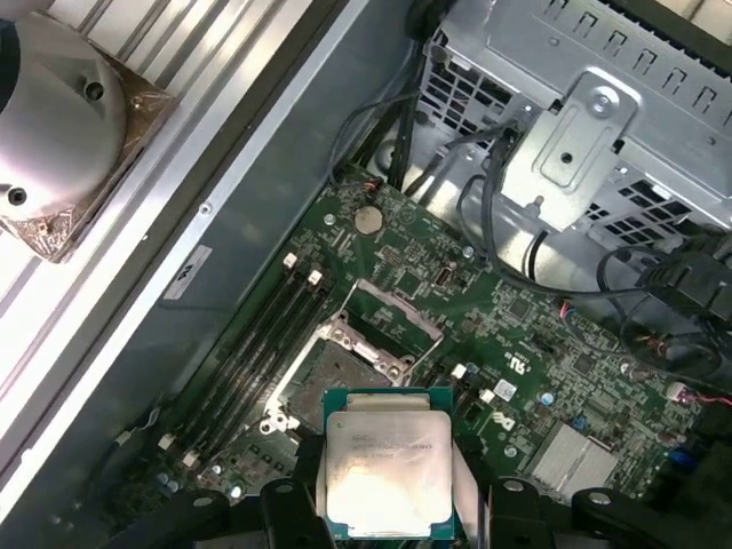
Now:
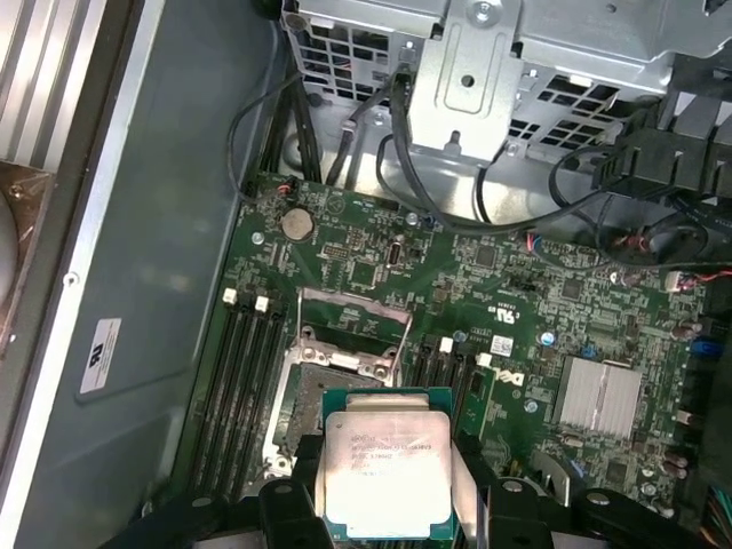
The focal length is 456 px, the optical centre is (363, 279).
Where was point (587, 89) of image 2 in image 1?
[664, 201]
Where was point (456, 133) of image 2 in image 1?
[541, 198]
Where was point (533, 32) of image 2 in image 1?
[637, 137]
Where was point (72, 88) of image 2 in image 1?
[214, 30]
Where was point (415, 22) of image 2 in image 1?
[541, 92]
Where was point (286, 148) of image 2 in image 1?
[380, 150]
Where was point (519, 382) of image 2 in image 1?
[508, 427]
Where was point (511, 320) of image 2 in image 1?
[521, 371]
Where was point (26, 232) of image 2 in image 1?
[132, 140]
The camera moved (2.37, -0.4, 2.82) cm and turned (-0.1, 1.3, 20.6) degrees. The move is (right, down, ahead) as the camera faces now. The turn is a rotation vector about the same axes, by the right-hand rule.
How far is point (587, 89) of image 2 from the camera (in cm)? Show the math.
In image 1: (664, 201)
Lens distortion: small
Without the rotation = (664, 201) rotated by (0.1, -1.3, -20.6) degrees = (604, 103)
Disparity in x = 604 - 587 = 17 px
Pixels from centre = 604 - 363 = 241 px
Depth = (focal length * move right - pixels from centre * move ahead) / disparity = (456 * 2.37 - 241 * 2.82) / 17 = (1080.72 - 679.62) / 17 = 401.1 / 17 = 23.6 cm
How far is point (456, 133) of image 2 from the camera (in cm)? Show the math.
In image 1: (541, 198)
Lens distortion: small
Without the rotation = (541, 198) rotated by (0.1, -1.3, -20.6) degrees = (490, 143)
Disparity in x = 490 - 456 = 34 px
Pixels from centre = 490 - 363 = 127 px
Depth = (focal length * move right - pixels from centre * move ahead) / disparity = (456 * 2.37 - 127 * 2.82) / 34 = (1080.72 - 358.14) / 34 = 722.58 / 34 = 21.3 cm
